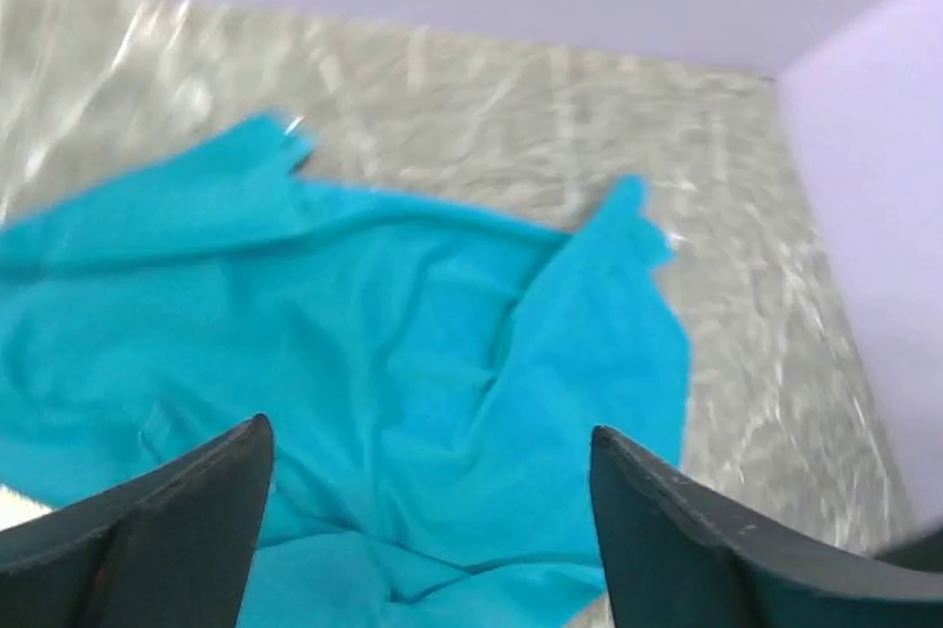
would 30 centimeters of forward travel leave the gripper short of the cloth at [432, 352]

No.

